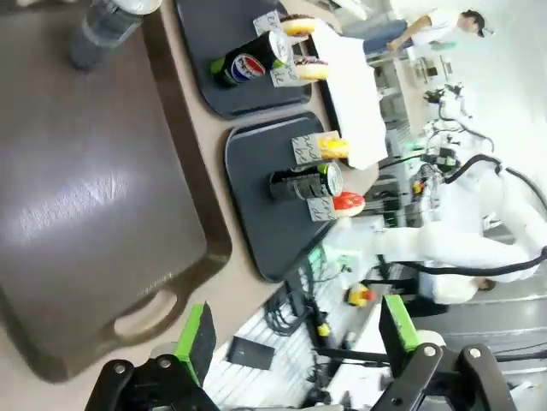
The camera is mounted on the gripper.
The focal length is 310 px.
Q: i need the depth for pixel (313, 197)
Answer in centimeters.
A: Around 47.8 cm.
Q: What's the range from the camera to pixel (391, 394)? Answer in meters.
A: Around 0.072 m.
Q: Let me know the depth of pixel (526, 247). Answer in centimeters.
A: Around 77.4 cm.
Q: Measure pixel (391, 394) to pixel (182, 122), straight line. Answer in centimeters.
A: 35.5 cm
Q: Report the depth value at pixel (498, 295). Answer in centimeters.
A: About 334.9 cm from the camera.
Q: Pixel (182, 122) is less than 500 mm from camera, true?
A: Yep
